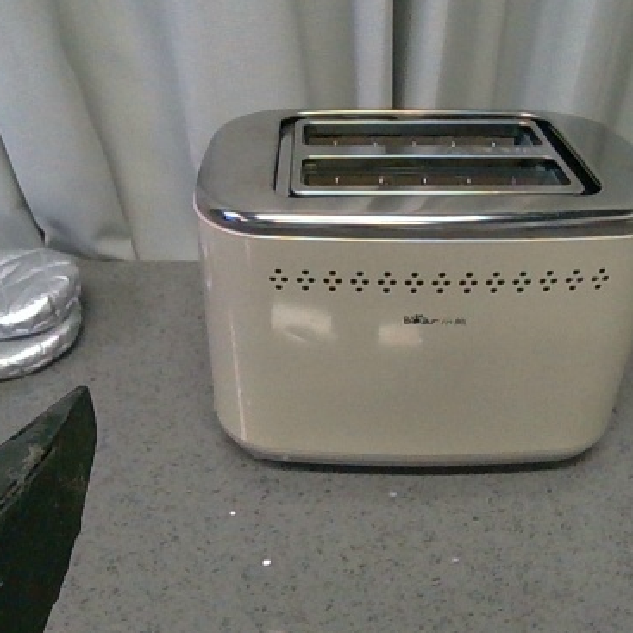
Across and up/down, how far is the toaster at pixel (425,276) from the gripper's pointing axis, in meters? It's 0.047 meters right and 0.107 meters down.
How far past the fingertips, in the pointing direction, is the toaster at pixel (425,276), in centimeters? Looks like 20.6 centimeters.
